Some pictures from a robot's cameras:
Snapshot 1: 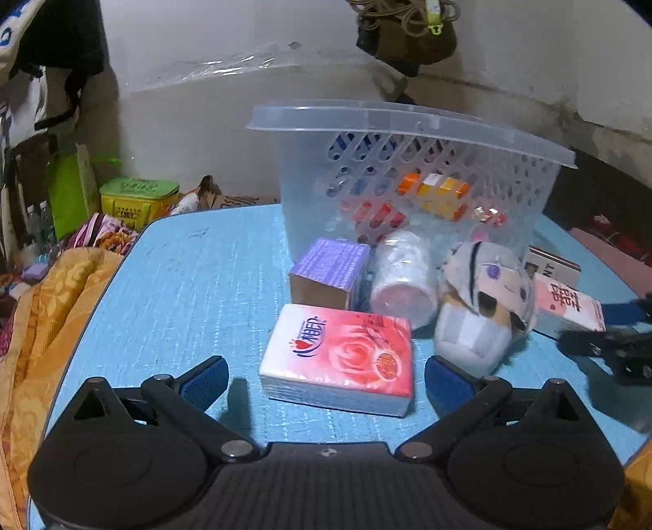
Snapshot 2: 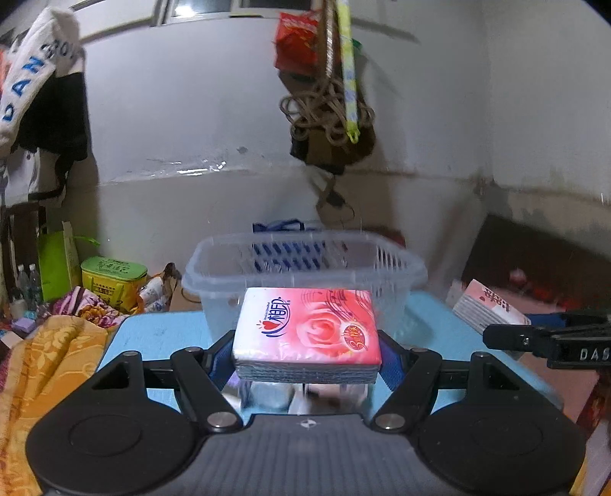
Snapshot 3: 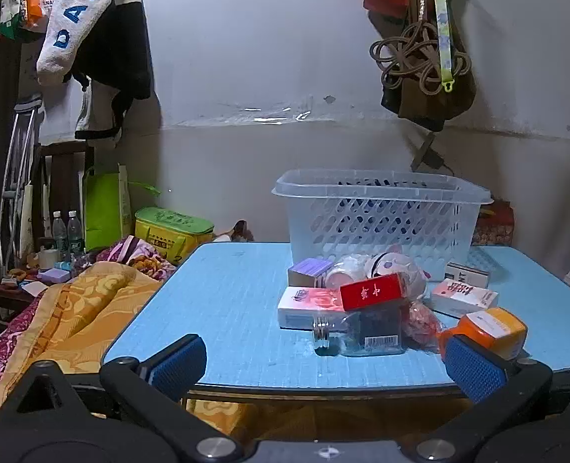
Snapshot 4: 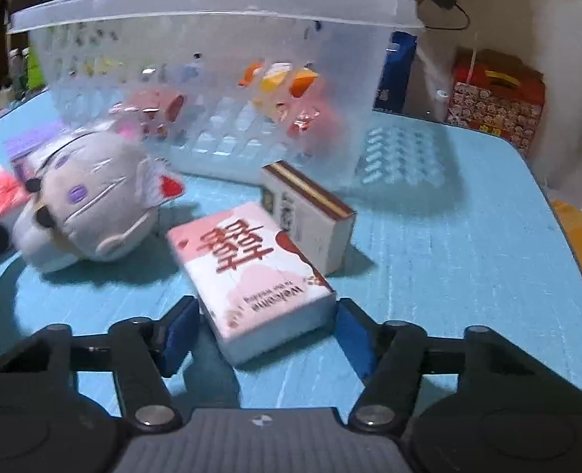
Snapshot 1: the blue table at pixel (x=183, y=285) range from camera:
9.2 in
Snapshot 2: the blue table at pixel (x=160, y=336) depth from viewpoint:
15.2 in
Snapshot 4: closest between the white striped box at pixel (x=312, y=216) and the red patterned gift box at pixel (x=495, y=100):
The white striped box
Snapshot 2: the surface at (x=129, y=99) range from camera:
32.2 in
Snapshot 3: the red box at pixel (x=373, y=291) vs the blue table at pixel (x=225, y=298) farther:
The blue table
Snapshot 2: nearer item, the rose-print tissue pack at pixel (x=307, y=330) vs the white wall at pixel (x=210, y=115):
The rose-print tissue pack
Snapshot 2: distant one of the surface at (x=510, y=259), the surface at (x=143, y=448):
The surface at (x=510, y=259)
